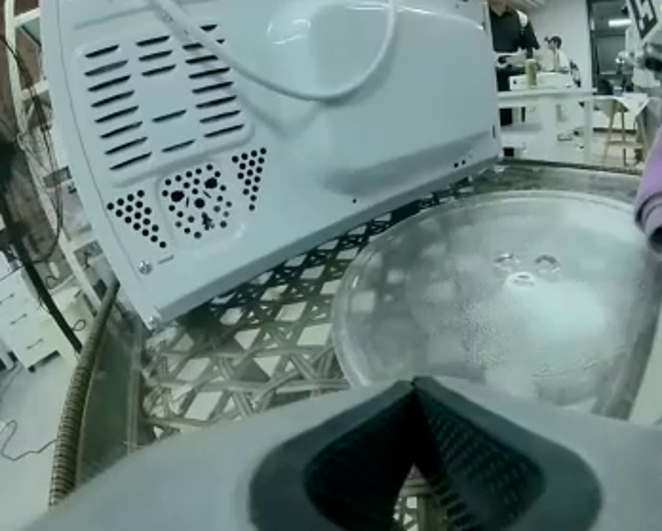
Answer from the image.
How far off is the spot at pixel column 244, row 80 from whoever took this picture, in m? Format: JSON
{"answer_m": 0.183}
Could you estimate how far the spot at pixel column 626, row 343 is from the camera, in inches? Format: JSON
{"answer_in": 3.9}
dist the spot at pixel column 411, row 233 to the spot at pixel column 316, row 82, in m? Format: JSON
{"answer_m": 0.144}
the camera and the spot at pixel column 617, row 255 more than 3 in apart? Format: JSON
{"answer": true}
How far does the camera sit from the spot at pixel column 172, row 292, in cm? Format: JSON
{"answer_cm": 20.5}
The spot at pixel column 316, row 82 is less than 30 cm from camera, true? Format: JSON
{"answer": true}
